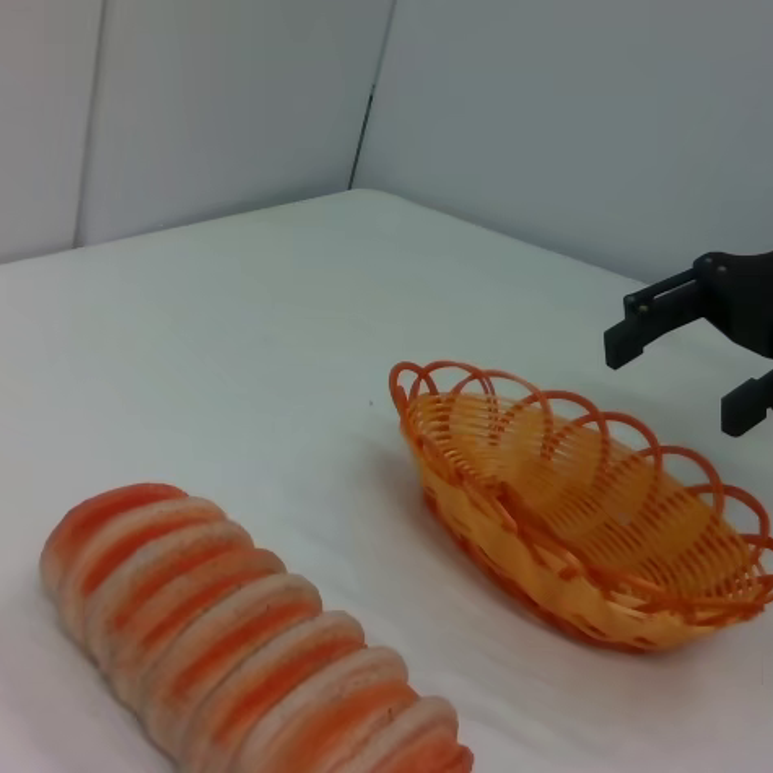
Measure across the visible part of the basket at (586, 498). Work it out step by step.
Real size ≈ 14.8 cm
Edge pixels: (398, 415), (759, 613)
Size in the image = √((759 − 398)² + (613 − 415)²) = 412 px
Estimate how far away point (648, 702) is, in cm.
33.0
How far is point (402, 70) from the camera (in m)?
0.856
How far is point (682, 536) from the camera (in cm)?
38.6
